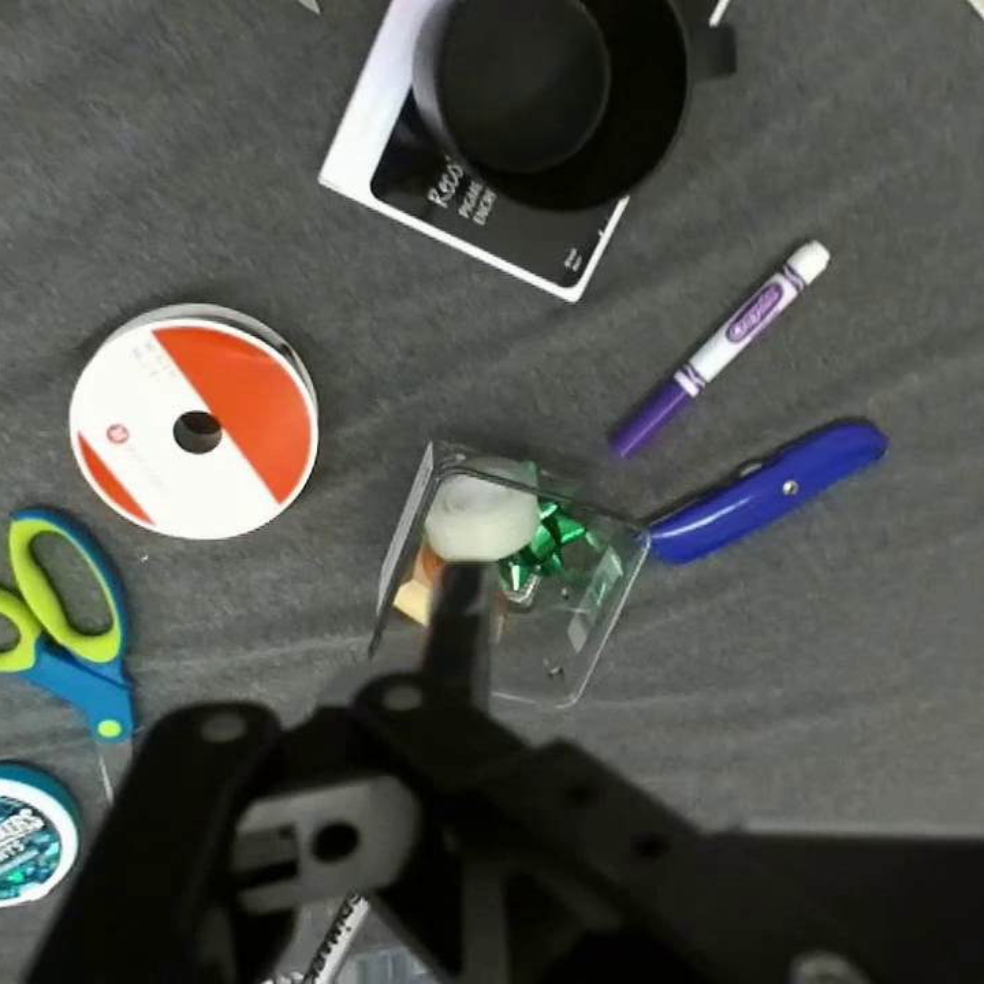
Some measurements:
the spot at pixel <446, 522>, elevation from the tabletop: 0.06 m
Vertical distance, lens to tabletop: 0.45 m
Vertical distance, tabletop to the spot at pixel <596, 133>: 0.06 m
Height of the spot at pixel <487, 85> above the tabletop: 0.05 m
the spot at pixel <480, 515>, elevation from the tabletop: 0.06 m
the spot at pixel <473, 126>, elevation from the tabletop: 0.05 m
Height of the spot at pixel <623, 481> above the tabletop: 0.00 m
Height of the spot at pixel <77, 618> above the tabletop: 0.00 m
